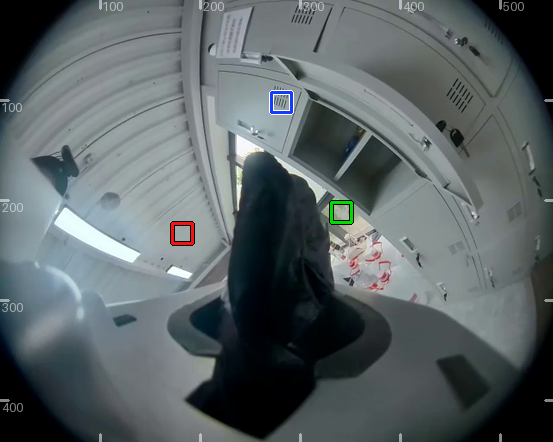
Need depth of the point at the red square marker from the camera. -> The depth is 2541mm.
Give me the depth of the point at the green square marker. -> I'd estimate 1488mm.
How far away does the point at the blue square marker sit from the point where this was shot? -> I'd say 364mm.
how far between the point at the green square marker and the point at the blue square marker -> Looks like 1400mm.
